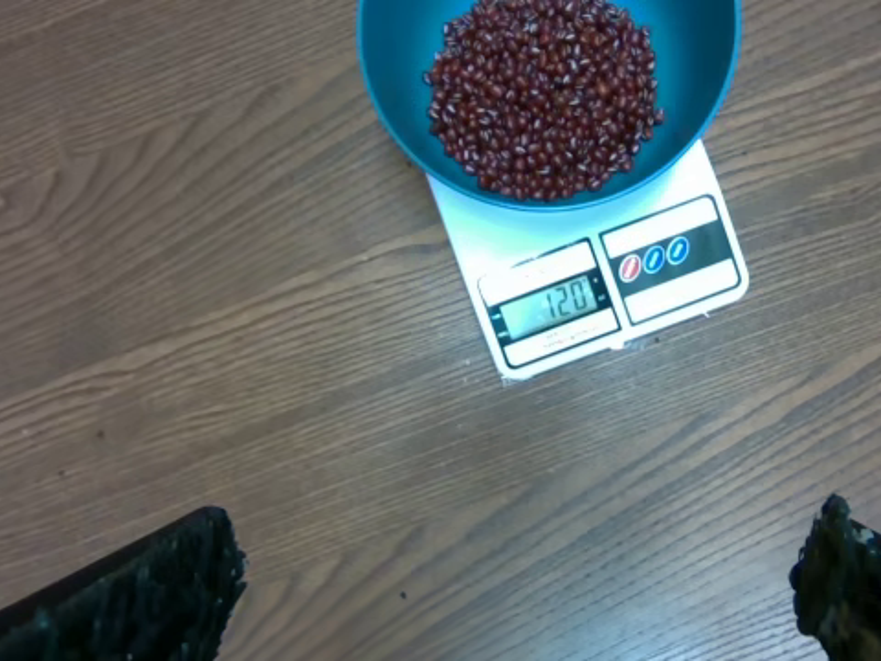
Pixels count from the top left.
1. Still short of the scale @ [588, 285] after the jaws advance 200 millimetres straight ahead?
yes
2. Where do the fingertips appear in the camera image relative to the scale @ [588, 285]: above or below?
below
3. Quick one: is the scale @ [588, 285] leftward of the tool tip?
no
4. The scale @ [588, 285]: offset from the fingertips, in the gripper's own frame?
right: 33 millimetres / down: 53 millimetres / forward: 244 millimetres
